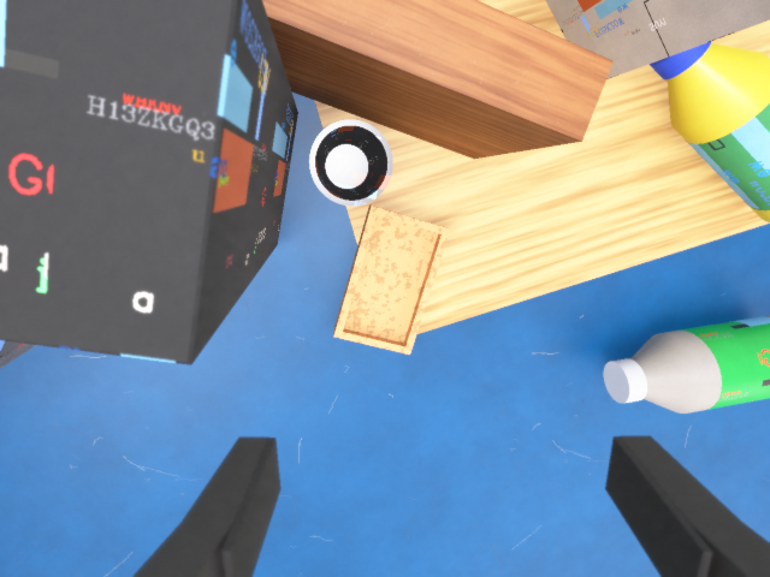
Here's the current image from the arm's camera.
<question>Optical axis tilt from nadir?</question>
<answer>15 deg</answer>
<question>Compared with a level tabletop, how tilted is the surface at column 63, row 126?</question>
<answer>0 deg</answer>
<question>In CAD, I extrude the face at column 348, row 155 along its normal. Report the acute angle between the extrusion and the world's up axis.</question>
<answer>0 deg</answer>
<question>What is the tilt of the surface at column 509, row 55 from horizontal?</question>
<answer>0 deg</answer>
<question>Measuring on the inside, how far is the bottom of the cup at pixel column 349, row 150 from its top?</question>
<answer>0.05 metres</answer>
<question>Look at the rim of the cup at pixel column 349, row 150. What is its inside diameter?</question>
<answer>0.04 metres</answer>
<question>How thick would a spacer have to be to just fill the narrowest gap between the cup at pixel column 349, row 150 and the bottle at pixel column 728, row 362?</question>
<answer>0.21 metres</answer>
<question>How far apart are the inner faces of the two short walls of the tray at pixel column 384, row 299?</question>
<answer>0.08 metres</answer>
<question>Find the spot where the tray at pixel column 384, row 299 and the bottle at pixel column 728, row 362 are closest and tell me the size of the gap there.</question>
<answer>0.14 metres</answer>
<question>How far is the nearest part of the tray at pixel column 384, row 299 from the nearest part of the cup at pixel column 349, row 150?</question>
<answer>0.01 metres</answer>
